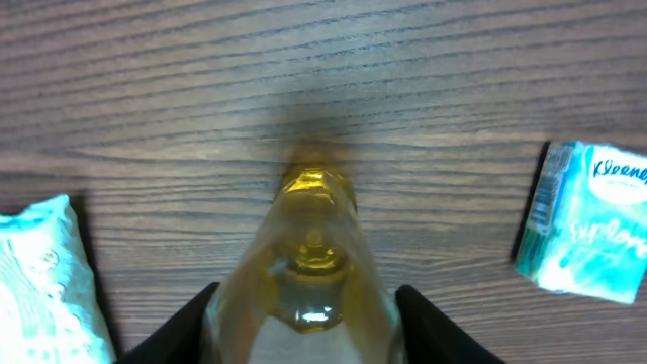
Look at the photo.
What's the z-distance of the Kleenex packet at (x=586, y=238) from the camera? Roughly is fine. 16 cm
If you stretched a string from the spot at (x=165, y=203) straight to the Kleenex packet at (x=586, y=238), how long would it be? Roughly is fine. 22 cm
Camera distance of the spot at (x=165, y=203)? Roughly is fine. 18 cm
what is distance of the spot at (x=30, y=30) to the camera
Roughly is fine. 17 cm
